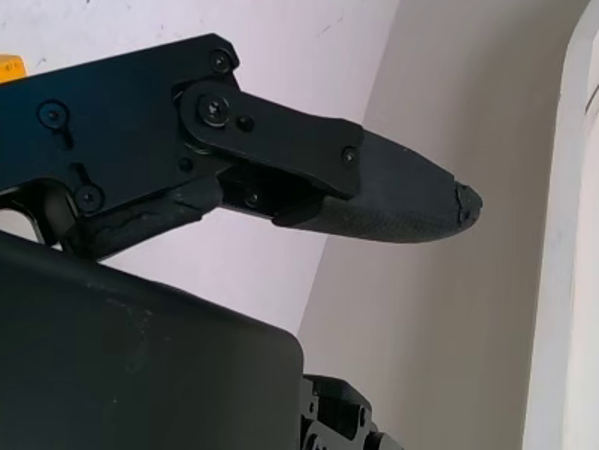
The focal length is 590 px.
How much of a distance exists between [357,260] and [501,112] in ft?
0.892

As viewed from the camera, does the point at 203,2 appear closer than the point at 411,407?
Yes

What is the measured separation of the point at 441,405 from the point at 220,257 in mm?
302

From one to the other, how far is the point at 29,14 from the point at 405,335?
0.518 metres

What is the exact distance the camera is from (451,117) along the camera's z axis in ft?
2.572

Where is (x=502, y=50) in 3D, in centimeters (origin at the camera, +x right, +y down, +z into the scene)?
(27.9, -24.2, 81.4)

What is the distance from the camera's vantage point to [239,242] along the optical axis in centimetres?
50.8

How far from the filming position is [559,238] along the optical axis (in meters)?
0.589

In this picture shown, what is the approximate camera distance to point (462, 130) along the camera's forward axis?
77.2 cm

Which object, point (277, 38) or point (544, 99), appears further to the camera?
point (544, 99)

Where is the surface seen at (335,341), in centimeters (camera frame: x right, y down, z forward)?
(3.9, 13.1, 67.8)

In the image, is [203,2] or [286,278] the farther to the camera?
[286,278]

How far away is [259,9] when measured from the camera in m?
0.473

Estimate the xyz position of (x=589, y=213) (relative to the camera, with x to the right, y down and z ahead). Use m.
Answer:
(0.322, -0.014, 0.676)

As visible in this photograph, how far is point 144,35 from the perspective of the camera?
0.348 metres

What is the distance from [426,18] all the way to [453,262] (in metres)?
0.392

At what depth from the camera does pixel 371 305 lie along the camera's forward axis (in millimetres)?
690

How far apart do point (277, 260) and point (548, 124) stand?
400mm

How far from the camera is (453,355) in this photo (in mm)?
647

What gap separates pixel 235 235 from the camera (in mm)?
500

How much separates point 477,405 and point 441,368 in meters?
0.049
